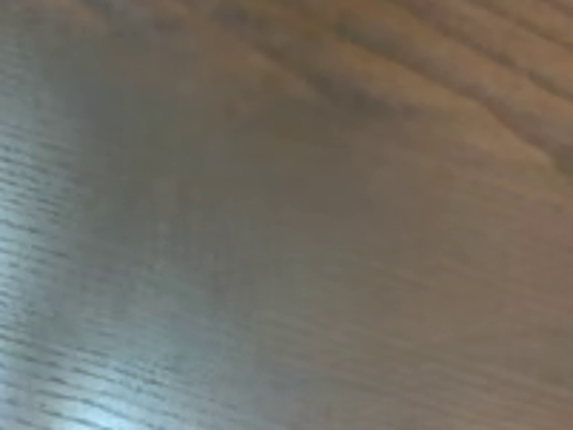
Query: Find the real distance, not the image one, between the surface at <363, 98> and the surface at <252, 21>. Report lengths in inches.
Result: Around 1.8 inches
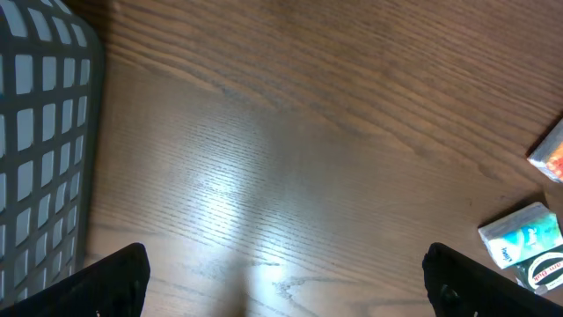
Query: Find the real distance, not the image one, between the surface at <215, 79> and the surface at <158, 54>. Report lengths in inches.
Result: Around 2.3 inches
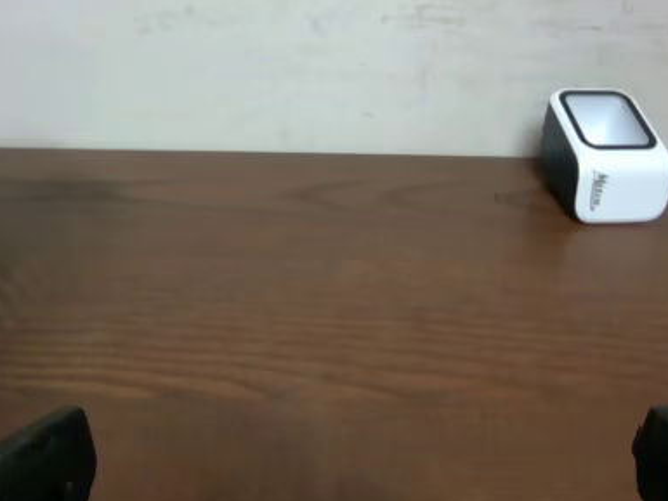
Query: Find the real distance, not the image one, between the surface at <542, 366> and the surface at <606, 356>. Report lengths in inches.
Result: Around 1.8 inches
